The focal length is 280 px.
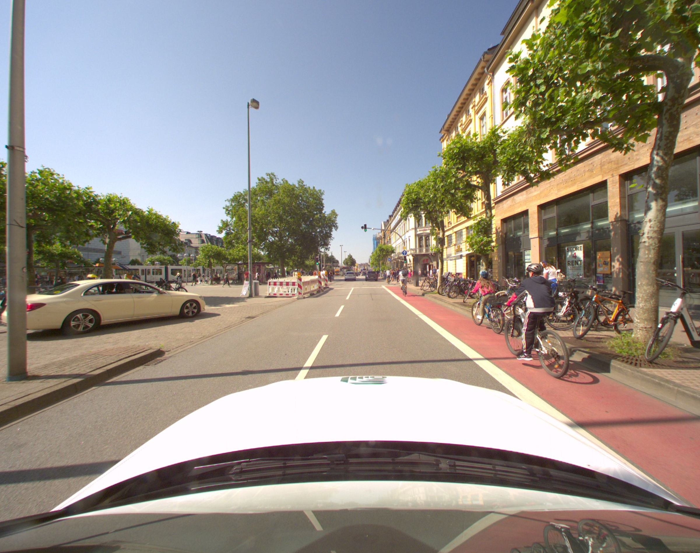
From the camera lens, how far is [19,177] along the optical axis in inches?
163

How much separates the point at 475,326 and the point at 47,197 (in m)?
15.3

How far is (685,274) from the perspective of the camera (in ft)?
25.9

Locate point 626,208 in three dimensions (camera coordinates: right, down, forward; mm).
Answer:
(9766, -2366, 9545)

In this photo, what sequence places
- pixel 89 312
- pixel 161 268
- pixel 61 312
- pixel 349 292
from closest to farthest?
pixel 61 312
pixel 89 312
pixel 349 292
pixel 161 268

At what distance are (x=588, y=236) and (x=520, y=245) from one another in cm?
491

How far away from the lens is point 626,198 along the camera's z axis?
954 centimetres

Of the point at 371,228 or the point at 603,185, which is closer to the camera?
the point at 603,185

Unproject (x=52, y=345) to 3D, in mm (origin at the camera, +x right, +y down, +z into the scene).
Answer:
(-6646, 1522, 6626)

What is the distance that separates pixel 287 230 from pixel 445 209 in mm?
30858

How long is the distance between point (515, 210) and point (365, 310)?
38.6 ft

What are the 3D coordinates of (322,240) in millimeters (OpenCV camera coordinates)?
(-4353, -5933, 46721)

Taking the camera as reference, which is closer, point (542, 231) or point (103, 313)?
point (103, 313)

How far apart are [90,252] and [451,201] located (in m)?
89.4

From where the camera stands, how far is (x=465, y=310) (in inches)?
401

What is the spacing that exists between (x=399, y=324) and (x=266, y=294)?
1393 centimetres

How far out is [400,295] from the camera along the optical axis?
17.5 m

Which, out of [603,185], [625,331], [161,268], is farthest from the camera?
[161,268]

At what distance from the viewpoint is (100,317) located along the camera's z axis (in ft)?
27.2

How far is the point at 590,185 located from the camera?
429 inches

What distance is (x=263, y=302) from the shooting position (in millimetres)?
15524

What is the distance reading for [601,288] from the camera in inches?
247

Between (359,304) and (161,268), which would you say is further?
(161,268)
